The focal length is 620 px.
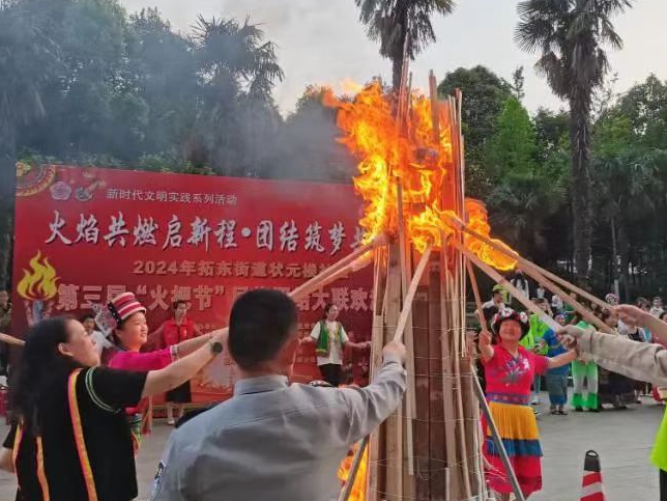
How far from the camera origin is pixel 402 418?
2635mm

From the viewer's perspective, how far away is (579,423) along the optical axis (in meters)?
8.17

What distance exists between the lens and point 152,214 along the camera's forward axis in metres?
8.25

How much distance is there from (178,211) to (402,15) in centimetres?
1196

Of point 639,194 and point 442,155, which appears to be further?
point 639,194

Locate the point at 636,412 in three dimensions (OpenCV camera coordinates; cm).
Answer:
(449, 239, 896)

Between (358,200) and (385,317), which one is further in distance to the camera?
(358,200)

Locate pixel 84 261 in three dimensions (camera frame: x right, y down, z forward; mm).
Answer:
(-3130, 146, 7925)

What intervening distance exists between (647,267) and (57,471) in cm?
2829

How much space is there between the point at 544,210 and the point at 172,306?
56.0 feet

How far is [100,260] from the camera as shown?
800 centimetres

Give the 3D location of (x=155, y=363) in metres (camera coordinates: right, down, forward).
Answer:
(-0.76, 0.48, 2.66)

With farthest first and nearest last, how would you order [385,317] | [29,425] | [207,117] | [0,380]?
[207,117]
[0,380]
[385,317]
[29,425]

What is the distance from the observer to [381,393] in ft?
5.82

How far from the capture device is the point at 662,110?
3137cm

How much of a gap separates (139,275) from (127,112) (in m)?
17.3

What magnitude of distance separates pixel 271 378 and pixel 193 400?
7.13 m

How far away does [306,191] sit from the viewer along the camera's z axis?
29.3ft

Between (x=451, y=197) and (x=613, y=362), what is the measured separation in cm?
97

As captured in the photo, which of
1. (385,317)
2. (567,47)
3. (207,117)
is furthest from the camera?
(207,117)

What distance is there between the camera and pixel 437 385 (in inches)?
105

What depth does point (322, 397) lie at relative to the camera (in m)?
1.60

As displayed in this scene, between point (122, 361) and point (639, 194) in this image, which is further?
point (639, 194)
